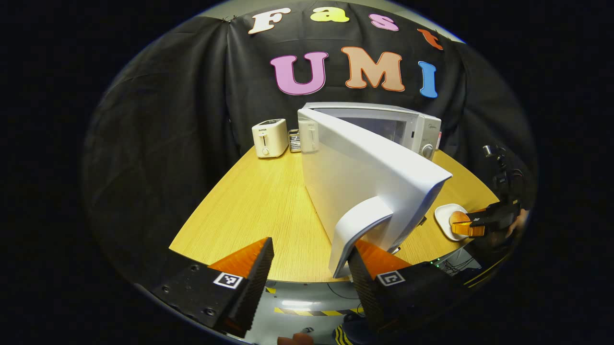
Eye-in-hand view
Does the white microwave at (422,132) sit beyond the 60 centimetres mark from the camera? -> no
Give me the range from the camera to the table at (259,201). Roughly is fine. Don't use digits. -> forty centimetres
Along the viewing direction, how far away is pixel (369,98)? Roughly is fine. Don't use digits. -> sixty-eight centimetres
